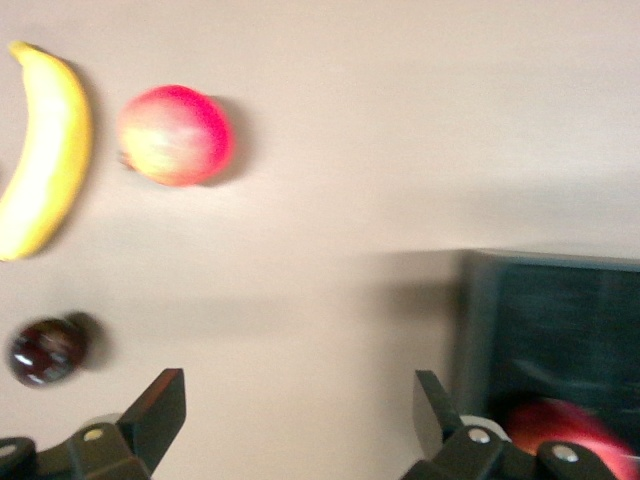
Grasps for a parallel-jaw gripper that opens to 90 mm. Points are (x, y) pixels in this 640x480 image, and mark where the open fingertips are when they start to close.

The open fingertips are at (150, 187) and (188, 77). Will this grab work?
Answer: Yes

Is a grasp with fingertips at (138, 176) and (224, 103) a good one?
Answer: Yes

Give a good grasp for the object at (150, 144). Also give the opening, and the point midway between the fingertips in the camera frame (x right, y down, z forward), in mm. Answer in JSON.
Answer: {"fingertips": [[166, 195], [194, 79]], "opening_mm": 90, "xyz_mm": [-110, -81, 296]}

